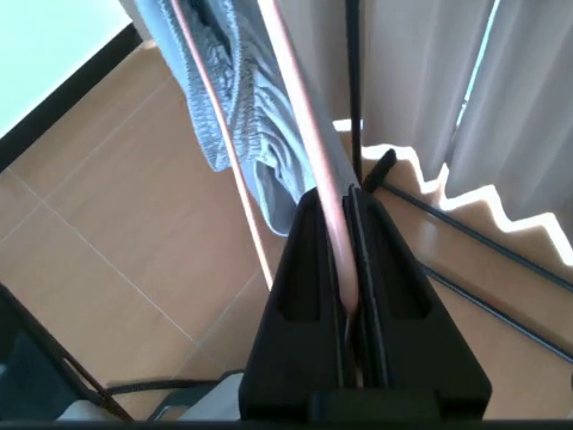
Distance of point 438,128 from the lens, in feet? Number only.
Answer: 3.1
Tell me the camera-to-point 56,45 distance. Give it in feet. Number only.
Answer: 4.7
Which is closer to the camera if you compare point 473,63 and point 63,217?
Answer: point 473,63
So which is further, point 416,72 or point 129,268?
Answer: point 129,268
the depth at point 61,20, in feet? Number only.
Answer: 4.5
